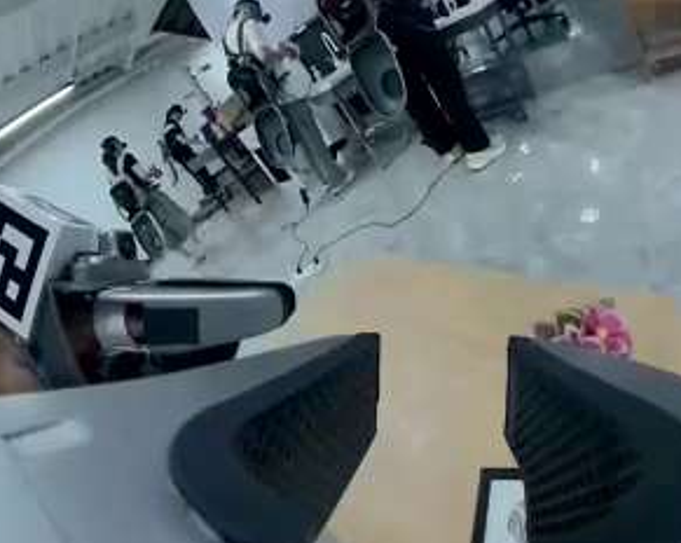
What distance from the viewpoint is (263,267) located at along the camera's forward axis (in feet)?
9.313

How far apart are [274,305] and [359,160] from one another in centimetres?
310.7

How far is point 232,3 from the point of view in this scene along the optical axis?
108.85 inches

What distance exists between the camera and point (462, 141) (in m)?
1.782

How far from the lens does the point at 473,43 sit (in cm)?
221.1

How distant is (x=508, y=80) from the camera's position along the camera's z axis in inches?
77.55

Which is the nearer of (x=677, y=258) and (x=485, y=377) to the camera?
(x=485, y=377)

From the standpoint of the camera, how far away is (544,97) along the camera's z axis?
6.178 feet

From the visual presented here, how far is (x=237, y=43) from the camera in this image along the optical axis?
7.021 feet

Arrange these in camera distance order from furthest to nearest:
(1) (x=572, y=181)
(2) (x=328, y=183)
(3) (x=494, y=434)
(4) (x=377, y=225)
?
(2) (x=328, y=183) > (4) (x=377, y=225) > (1) (x=572, y=181) > (3) (x=494, y=434)

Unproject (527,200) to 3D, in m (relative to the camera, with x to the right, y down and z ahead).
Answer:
(0.808, -0.287, 1.372)

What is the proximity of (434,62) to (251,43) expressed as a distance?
1.336m

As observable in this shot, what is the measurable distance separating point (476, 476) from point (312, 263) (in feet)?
6.489

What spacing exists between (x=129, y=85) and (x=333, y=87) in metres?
4.458

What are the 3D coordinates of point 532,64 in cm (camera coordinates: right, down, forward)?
(123.9, -135.7, 182.6)

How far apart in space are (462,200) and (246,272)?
192.2 cm

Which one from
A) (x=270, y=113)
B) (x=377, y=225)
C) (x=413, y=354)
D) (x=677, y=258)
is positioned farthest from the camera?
(x=270, y=113)

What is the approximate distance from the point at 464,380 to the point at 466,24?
75.70 inches

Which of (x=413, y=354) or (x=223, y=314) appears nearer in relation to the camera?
(x=223, y=314)

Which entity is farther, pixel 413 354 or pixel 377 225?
pixel 377 225

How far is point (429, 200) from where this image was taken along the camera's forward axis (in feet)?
6.328

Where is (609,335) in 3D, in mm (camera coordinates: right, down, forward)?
(267, 83, 304)

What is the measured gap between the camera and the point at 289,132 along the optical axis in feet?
8.375
